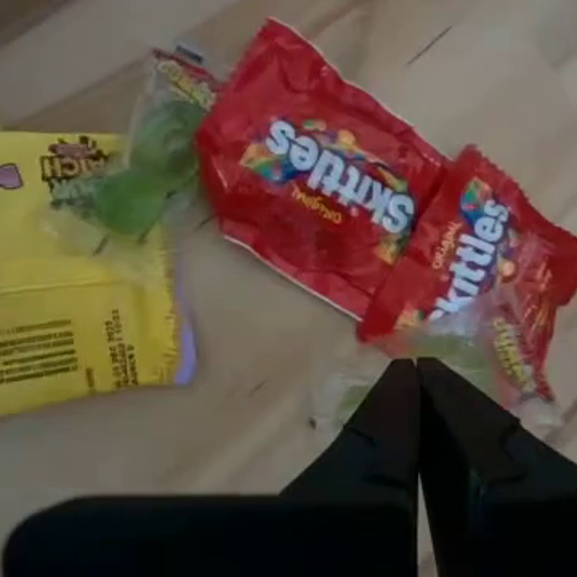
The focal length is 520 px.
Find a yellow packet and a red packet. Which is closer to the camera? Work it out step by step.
Yellow packet: at (20, 329), depth ≈ 14.2 cm
Red packet: at (321, 170), depth ≈ 17.2 cm
Compare the depths: 14.2 < 17.2
Closer: yellow packet
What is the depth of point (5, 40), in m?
0.156
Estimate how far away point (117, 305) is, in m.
0.154
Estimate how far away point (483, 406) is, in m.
0.083
